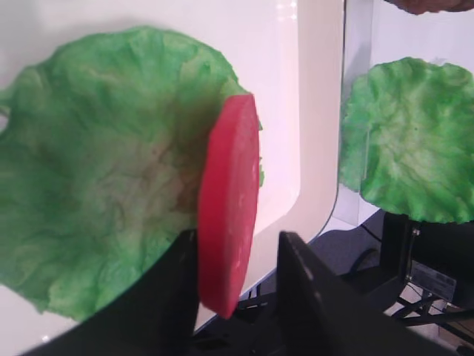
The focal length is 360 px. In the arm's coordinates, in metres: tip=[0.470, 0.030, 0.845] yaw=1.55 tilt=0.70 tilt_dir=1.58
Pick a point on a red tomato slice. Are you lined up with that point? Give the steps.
Red tomato slice: pixel (230, 201)
Spot straight below the gripper: (168, 198)
Error right in the image ≈ -0.009 m (as if seen from straight overhead; perspective puts the point's pixel right of the landing spot)
Error up in the image ≈ 0.022 m
Image right, in the arm's axes = (cos(yaw), sin(yaw)) = (cos(1.55), sin(1.55)) = (0.021, 1.000)
Image up, in the arm's axes = (-sin(yaw), cos(yaw)) = (-1.000, 0.021)
Move = error right · image right + error up · image up = -0.009 · (0.021, 1.000) + 0.022 · (-1.000, 0.021) = (-0.022, -0.009) m
New position = tip + move = (0.470, 0.030) + (-0.022, -0.009) = (0.448, 0.021) m
Length of the move = √((-0.022)² + (-0.009)²) = 0.024 m
Lined up (within 0.02 m)? 0.024 ≥ 0.02, so no
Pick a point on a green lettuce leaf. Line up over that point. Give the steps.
Green lettuce leaf: pixel (97, 186)
Spot straight below the gripper: (168, 198)
Error right in the image ≈ -0.027 m
Error up in the image ≈ 0.014 m
Image right, in the arm's axes = (cos(yaw), sin(yaw)) = (cos(1.55), sin(1.55)) = (0.021, 1.000)
Image up, in the arm's axes = (-sin(yaw), cos(yaw)) = (-1.000, 0.021)
Move = error right · image right + error up · image up = -0.027 · (0.021, 1.000) + 0.014 · (-1.000, 0.021) = (-0.015, -0.027) m
New position = tip + move = (0.470, 0.030) + (-0.015, -0.027) = (0.455, 0.003) m
Length of the move = √((-0.015)² + (-0.027)²) = 0.031 m
Lined up to begin with (within 0.02 m)? 0.031 ≥ 0.02, so no
